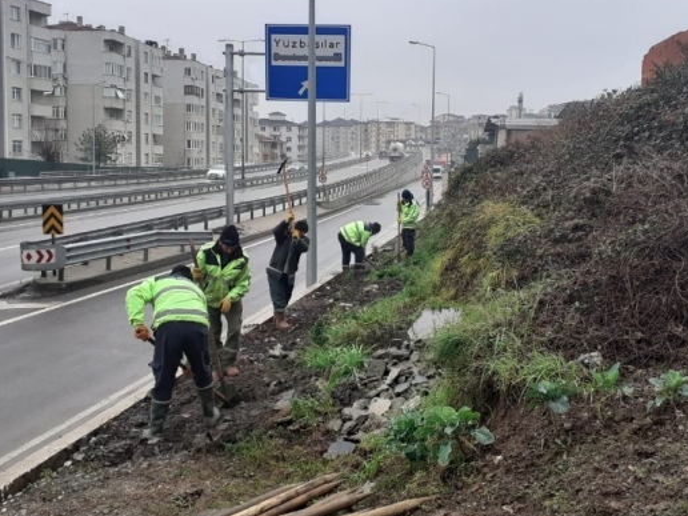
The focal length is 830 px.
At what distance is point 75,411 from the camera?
8.45 meters

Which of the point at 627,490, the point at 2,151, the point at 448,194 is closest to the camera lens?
the point at 627,490

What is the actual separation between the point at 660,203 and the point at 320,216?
3039cm

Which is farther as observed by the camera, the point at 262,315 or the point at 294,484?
the point at 262,315

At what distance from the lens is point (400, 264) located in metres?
15.9

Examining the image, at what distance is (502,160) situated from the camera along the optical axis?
2100 centimetres

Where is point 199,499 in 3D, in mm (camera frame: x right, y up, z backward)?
(-988, -1650, -5744)

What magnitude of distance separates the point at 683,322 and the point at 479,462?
218 cm

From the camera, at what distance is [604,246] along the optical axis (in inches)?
290

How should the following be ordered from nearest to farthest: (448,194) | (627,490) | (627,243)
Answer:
(627,490)
(627,243)
(448,194)

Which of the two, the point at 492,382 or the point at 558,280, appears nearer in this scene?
the point at 492,382

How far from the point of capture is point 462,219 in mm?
16043

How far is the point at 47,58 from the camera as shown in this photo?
71.4 m

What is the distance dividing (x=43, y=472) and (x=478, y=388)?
3.44 m

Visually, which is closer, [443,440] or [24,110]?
[443,440]

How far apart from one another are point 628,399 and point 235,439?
321 centimetres

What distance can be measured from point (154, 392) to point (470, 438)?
3021 mm

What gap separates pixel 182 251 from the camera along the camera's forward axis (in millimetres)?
21236

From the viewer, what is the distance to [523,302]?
23.4 ft

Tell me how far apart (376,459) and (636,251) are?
3.03 m

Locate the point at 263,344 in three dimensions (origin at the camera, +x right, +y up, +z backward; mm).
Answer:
(-1032, -1110, -10690)

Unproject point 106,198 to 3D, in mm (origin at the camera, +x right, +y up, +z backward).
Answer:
(-10461, 2645, -36641)

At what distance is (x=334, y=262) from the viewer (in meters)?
22.0
